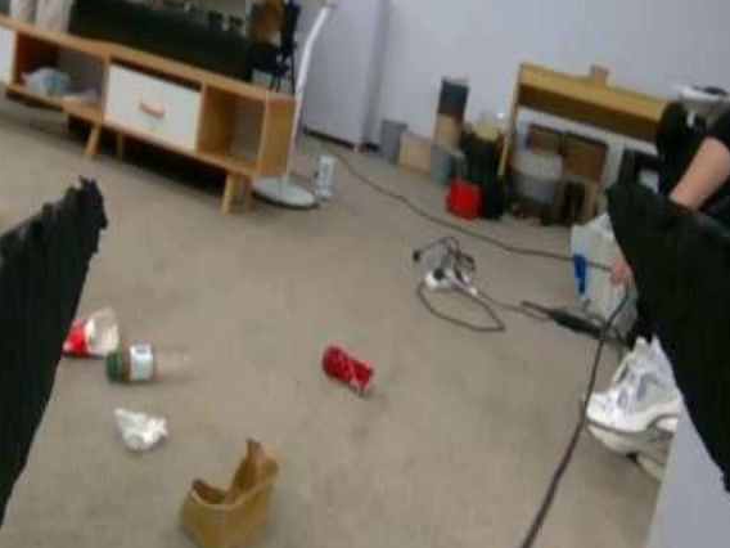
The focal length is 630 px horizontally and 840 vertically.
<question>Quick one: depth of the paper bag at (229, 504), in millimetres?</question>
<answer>The camera is 915 mm from the paper bag at (229, 504).</answer>
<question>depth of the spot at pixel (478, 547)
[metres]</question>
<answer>It's roughly 1.159 m from the lens.</answer>
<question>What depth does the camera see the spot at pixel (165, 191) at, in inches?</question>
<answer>Close to 101.0 in.</answer>
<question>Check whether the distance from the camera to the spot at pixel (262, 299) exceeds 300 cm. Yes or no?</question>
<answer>no</answer>
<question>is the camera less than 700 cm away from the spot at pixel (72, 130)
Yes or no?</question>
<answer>yes</answer>
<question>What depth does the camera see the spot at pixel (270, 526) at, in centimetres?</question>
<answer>Maybe 103.8 cm.</answer>
